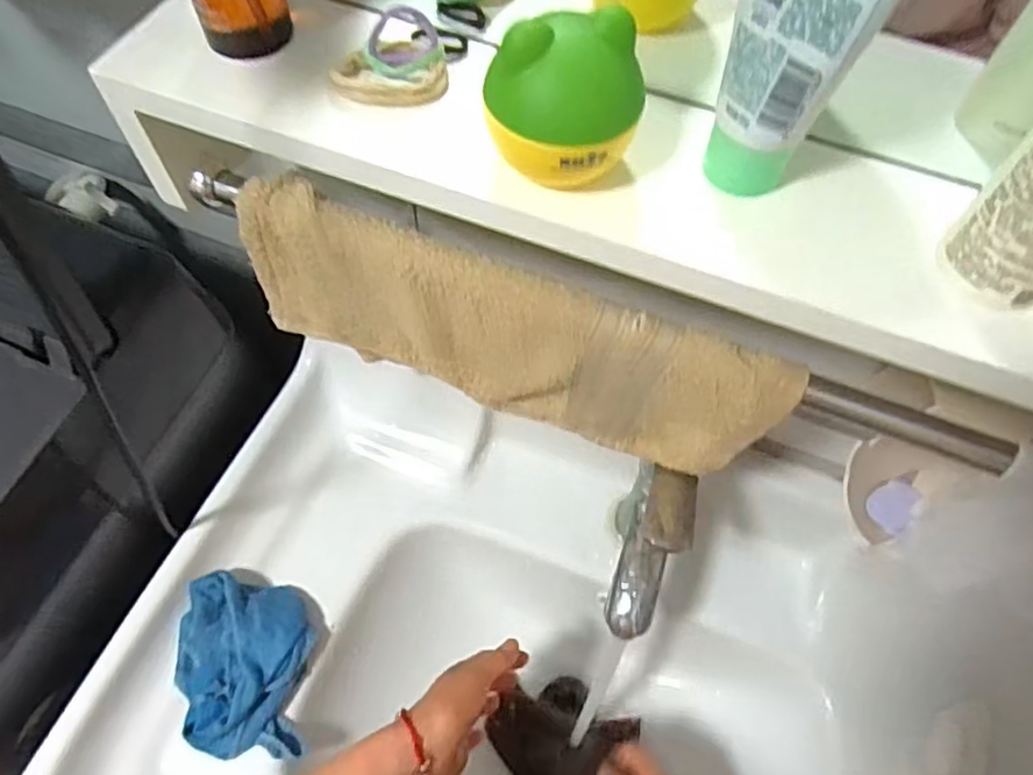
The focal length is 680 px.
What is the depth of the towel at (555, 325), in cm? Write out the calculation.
Edges: (234, 206), (786, 415)
Actual size ≈ 37.1 cm
Apparent size = sqrt((786 - 234)^2 + (415 - 206)^2) = 590 px
Depth = focal length * actual size / apparent size = 680 * 37.1 / 590 = 42.8 cm
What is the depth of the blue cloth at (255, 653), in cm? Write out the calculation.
Edges: (225, 570), (225, 760)
Actual size ≈ 15.5 cm
Apparent size = 760 - 570 = 190 px
Depth = focal length * actual size / apparent size = 680 * 15.5 / 190 = 55.5 cm
